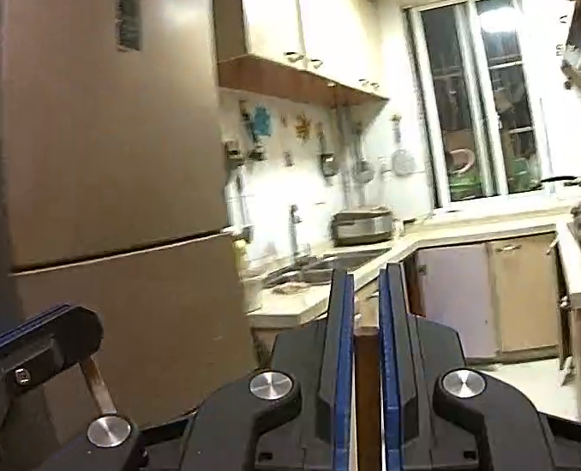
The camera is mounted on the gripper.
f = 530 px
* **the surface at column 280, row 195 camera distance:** 8.8 feet
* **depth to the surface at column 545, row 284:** 8.3 feet
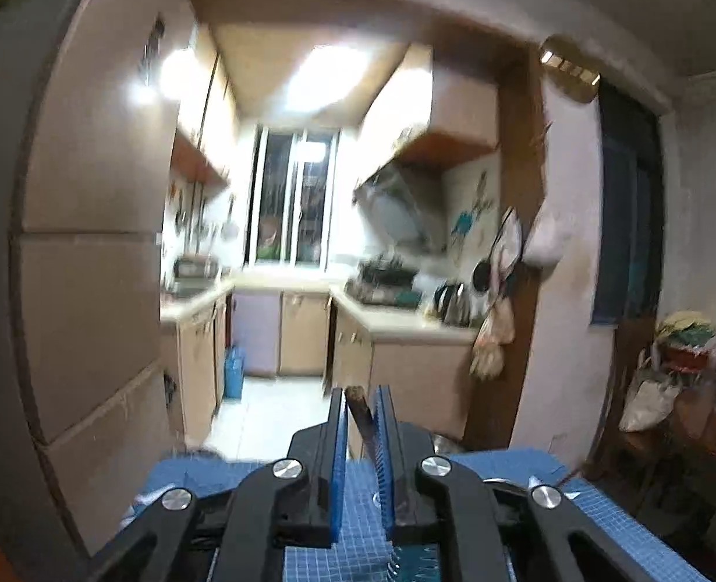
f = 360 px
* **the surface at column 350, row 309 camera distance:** 6.4 feet
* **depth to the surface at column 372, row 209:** 9.7 feet
